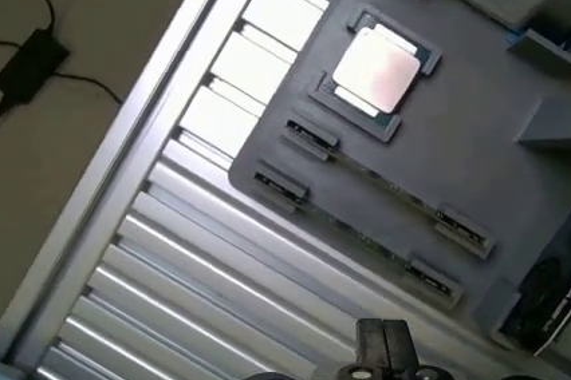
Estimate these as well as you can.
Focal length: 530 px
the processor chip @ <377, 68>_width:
1.7 in.
